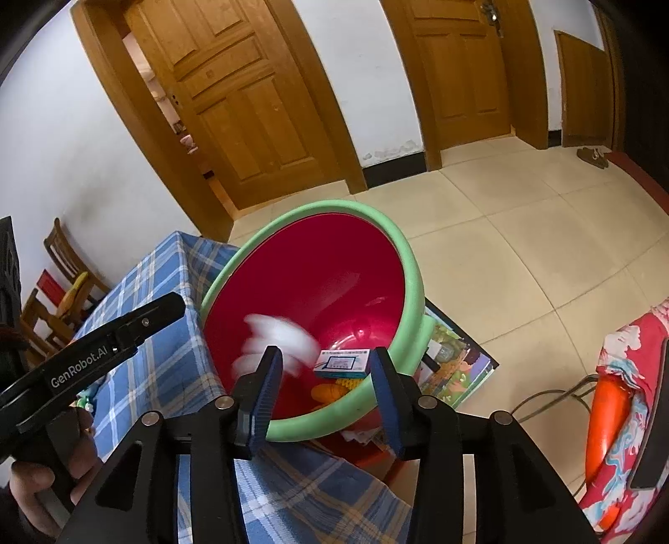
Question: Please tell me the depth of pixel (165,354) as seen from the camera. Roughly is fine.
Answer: 0.2 m

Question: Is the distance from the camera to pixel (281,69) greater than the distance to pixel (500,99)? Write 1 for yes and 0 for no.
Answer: 0

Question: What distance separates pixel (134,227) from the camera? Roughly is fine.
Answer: 1.3 m

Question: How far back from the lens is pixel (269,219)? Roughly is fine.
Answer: 1.5 m

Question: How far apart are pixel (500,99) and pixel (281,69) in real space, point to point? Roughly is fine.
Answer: 1.4 m

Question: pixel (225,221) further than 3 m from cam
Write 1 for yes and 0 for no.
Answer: 0

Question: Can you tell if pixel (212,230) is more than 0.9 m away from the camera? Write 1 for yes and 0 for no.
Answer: 1

